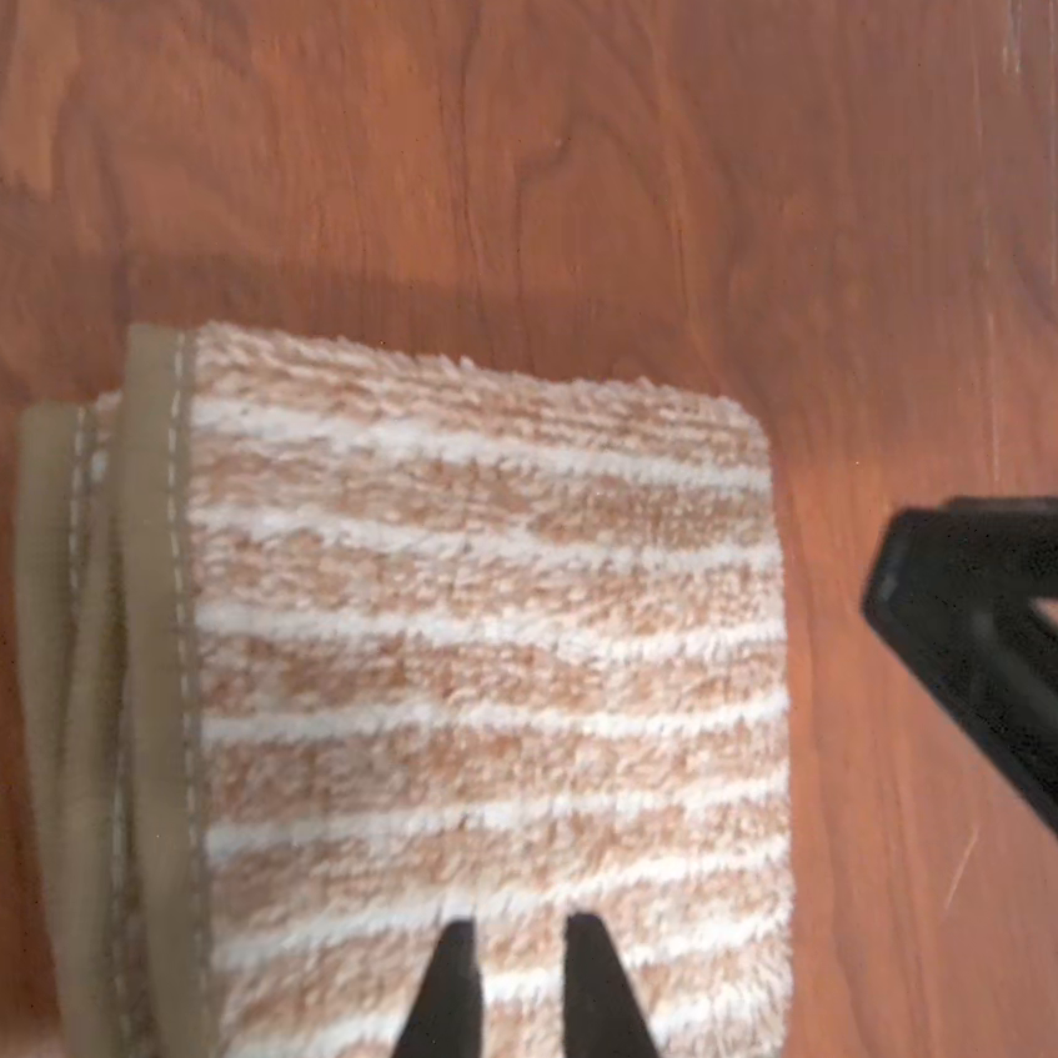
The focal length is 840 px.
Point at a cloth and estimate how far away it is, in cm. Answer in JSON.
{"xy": [402, 655], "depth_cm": 11.7}
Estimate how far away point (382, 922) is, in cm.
11.2
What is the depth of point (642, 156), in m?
0.175
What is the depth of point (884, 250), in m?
0.217
